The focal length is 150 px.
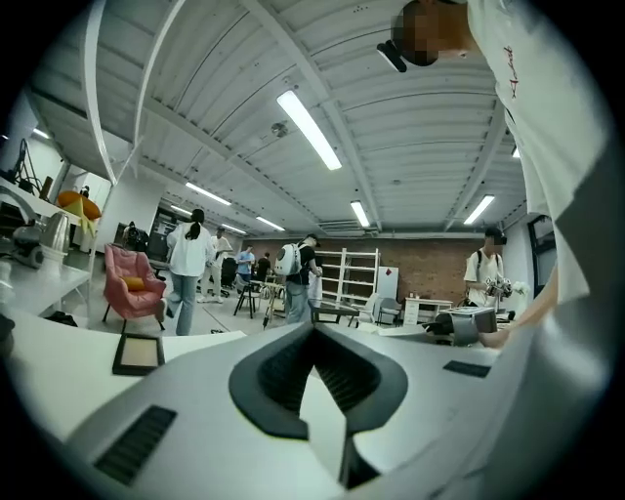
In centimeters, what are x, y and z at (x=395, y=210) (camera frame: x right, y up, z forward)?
(208.7, 92.1, 329.0)

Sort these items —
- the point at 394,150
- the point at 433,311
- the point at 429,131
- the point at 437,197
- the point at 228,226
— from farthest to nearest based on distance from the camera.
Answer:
the point at 228,226, the point at 433,311, the point at 437,197, the point at 394,150, the point at 429,131

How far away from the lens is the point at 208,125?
155.5 centimetres

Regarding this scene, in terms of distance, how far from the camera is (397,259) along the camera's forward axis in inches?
157.65

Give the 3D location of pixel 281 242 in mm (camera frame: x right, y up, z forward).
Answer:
(-1058, 186, 5364)

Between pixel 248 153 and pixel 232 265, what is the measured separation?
304.5 cm

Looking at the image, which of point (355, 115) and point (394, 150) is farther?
point (394, 150)

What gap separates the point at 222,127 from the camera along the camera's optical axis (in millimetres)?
1623

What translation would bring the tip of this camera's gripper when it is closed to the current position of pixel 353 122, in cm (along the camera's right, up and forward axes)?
(51.1, 158.0, 132.9)

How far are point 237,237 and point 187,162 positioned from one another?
10.611 ft

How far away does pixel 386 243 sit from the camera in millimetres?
4258

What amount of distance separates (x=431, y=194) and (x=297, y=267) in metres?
2.94

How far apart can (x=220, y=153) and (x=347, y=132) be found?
1993mm

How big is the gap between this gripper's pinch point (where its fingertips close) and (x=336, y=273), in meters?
4.54

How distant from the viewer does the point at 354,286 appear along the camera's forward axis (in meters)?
4.20

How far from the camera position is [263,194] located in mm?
3600

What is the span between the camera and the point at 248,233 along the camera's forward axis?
17.432 feet

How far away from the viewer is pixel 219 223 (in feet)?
15.71

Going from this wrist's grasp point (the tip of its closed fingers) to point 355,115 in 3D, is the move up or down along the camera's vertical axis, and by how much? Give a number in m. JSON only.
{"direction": "up", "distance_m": 1.598}

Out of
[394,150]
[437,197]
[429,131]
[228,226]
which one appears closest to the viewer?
[429,131]

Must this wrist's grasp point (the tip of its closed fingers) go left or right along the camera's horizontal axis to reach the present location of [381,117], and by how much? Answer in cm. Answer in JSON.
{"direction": "right", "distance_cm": 81.7}

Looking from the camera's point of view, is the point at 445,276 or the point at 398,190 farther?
the point at 445,276

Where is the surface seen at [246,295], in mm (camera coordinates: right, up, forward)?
(-1225, -919, 2630)

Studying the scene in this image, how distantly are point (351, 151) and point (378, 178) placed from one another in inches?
37.69

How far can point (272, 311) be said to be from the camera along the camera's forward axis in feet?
8.99

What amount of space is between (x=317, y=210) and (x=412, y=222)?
2732mm
